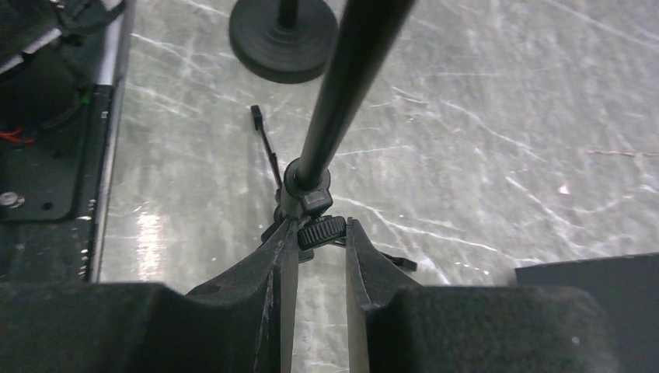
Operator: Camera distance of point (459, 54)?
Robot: 38.1 cm.
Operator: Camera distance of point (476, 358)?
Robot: 2.9 cm.
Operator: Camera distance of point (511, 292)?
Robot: 3.3 cm.
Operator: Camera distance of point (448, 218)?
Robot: 31.9 cm.
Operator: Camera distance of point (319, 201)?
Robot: 13.1 cm.
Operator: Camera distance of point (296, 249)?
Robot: 13.0 cm.
